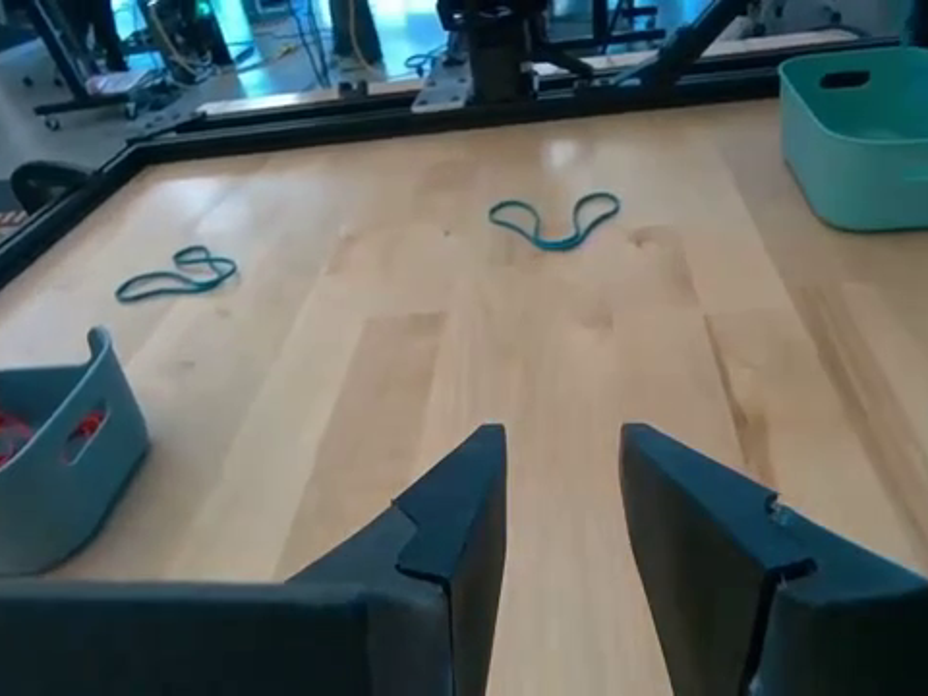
**Is the turquoise basket @ x=894, y=161 positioned to the left of the end effector?**
no

**Can you tell me if the turquoise basket @ x=894, y=161 is right or left of the blue basket @ x=8, y=524 in this shot?**
right

**To place the blue basket @ x=8, y=524 at the turquoise basket @ x=894, y=161, would a person move it down or up in the picture?**
up

